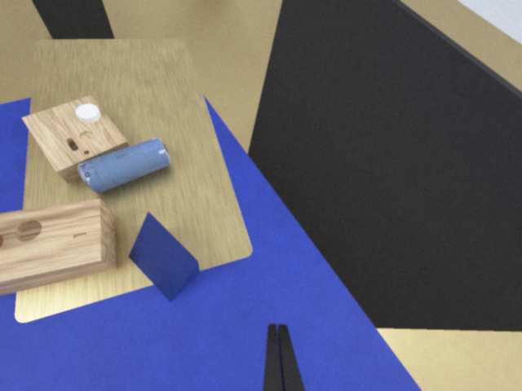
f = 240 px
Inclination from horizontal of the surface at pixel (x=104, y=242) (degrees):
90
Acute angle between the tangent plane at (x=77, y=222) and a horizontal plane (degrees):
0
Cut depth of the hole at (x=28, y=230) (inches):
0.4
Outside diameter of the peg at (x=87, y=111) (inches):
1.4
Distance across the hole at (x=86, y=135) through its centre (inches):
0.8
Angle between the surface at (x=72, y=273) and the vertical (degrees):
0
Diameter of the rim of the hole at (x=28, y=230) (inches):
1.1
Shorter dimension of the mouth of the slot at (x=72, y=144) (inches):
0.4
